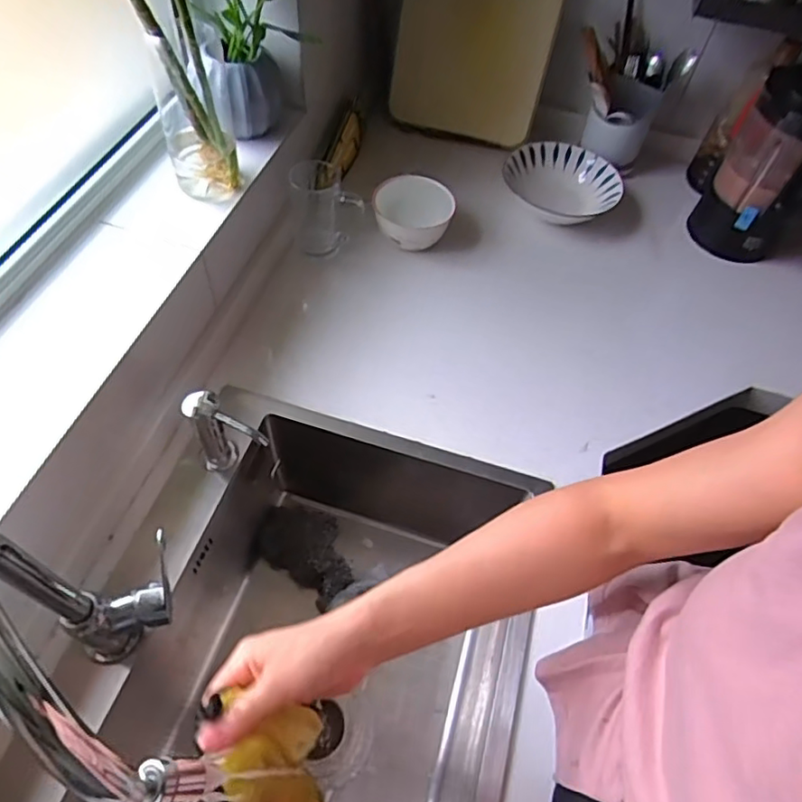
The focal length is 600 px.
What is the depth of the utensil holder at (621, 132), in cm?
103.3
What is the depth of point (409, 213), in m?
0.924
